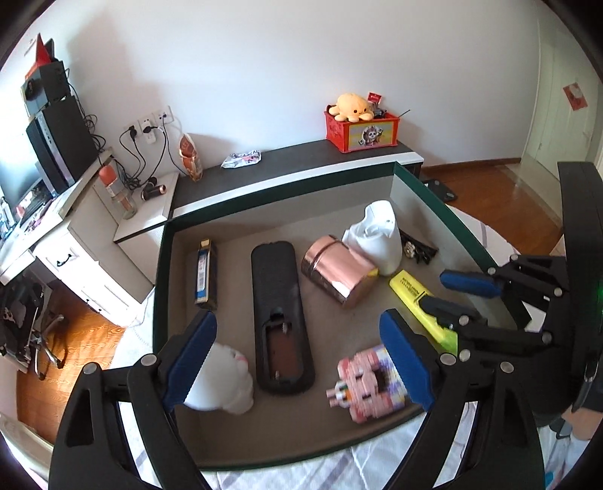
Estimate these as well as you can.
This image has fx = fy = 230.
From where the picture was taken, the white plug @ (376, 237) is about 0.180 meters away.
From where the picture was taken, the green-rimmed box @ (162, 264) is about 0.190 meters away.
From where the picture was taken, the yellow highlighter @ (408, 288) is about 0.189 meters away.
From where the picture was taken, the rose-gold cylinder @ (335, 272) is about 0.176 meters away.
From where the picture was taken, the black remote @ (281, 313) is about 0.185 meters away.
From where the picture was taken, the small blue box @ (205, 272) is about 0.217 meters away.
